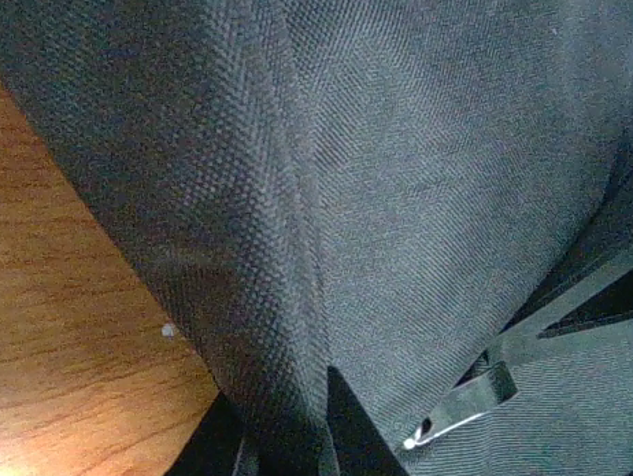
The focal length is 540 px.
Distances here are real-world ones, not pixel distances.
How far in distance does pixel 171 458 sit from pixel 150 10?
0.12 meters

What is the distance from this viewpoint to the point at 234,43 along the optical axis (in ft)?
0.25

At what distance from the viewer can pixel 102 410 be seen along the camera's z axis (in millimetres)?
130

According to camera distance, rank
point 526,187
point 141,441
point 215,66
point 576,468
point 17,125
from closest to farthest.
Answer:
point 215,66
point 17,125
point 141,441
point 526,187
point 576,468

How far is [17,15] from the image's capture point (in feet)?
0.28

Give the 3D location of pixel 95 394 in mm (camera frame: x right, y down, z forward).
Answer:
(-54, 38, 129)

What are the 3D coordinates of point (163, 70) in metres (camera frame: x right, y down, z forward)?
(-0.023, -0.025, 0.078)

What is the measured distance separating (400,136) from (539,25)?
70 millimetres

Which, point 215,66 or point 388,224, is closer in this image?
point 215,66

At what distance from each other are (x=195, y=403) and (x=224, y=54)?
10.8 cm

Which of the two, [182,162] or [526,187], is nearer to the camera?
[182,162]

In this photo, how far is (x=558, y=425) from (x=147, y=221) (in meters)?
0.17

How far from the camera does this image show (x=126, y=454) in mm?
135

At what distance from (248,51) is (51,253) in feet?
0.25

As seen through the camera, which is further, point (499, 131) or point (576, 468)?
point (576, 468)

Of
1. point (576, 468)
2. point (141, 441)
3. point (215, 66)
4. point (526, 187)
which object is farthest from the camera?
point (576, 468)

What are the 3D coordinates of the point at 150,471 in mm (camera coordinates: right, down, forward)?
(-43, 60, 140)

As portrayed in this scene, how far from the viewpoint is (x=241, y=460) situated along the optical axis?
64 mm

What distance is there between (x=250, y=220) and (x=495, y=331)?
108mm

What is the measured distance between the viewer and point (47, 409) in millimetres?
120

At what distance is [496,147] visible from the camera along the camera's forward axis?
0.16 m

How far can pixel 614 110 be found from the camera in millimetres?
199

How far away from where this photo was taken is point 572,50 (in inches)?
7.08
